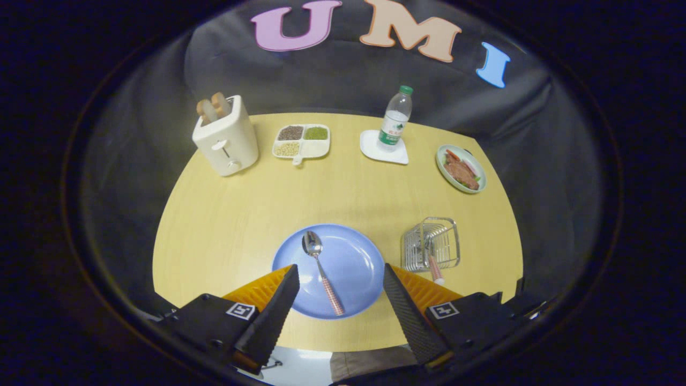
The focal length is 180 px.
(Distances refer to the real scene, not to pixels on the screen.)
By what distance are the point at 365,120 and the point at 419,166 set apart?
0.887 feet

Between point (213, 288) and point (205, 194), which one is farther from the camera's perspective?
point (205, 194)

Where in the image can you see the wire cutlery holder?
(431, 244)

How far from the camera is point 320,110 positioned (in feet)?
2.009

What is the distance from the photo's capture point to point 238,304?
6.3 cm

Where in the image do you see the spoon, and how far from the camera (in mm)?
(329, 291), 259 mm

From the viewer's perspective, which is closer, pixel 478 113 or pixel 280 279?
pixel 280 279

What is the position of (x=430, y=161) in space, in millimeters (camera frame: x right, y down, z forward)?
(260, -140, 488)

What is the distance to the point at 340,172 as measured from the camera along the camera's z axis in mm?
417

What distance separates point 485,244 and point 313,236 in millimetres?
428

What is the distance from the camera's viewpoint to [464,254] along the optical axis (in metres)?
0.324

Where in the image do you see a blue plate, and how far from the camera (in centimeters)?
(351, 258), 30.1 centimeters

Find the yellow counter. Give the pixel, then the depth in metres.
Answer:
[225, 225], 0.311 metres

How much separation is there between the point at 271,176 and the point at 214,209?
171mm

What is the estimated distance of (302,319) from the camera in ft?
0.775

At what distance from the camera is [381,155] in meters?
0.463

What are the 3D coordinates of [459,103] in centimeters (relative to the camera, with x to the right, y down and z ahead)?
(46.8, -46.5, 50.7)

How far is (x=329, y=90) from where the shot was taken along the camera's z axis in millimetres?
530

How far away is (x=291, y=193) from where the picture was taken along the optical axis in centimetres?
37.1

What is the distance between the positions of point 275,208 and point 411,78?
66.2cm

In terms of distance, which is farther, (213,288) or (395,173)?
(395,173)
